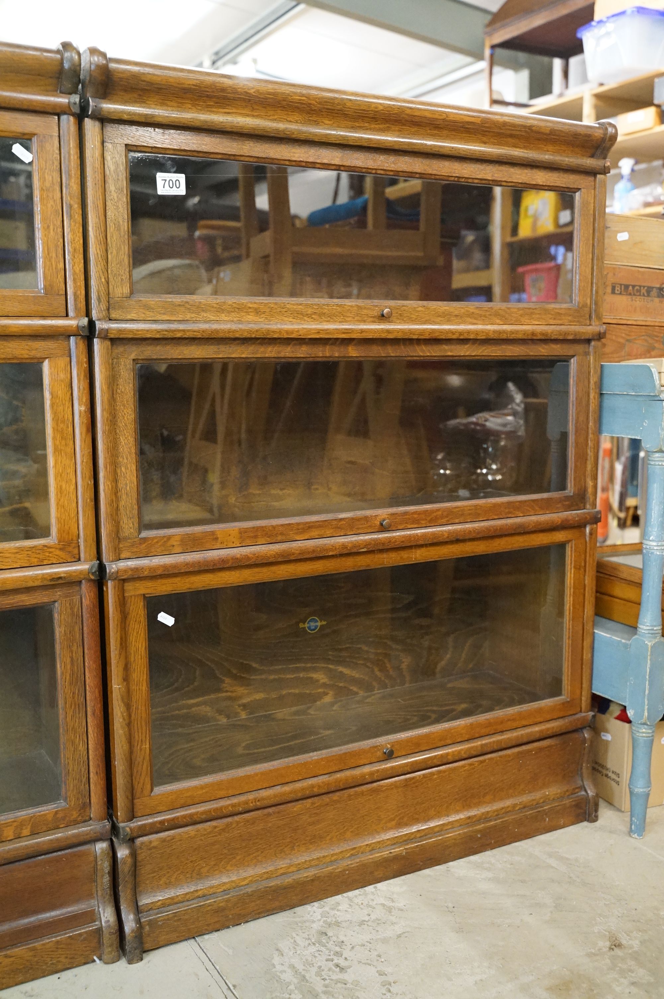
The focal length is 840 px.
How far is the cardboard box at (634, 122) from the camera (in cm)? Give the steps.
Opposite edges: (616, 126), (661, 114)
Real size ~ 18.9 cm
Size in the image = sqrt((661 - 616)**2 + (126 - 114)**2) = 47 px
Depth = focal length * real size / size in the image = 840 * 18.9 / 47 = 337.8 cm
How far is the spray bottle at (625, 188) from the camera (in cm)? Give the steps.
Opposite edges: (626, 157), (622, 212)
Real size ~ 24.6 cm
Size in the image = sqrt((626 - 622)**2 + (212 - 157)**2) = 55 px
Depth = focal length * real size / size in the image = 840 * 24.6 / 55 = 375.7 cm
